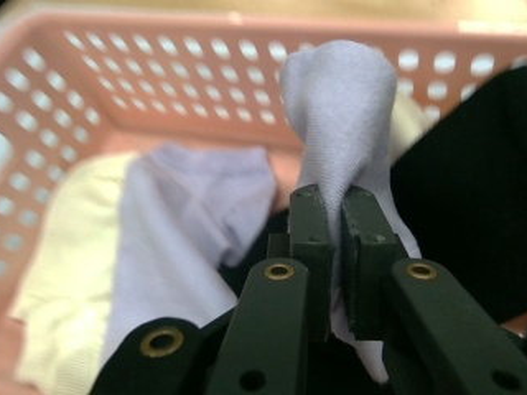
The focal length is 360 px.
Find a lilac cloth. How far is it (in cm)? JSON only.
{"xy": [198, 195], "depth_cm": 20.2}
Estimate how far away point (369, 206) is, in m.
0.09
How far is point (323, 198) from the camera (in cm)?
10.5
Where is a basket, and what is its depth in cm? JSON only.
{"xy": [96, 81], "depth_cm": 22.0}
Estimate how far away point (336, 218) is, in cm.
9.8
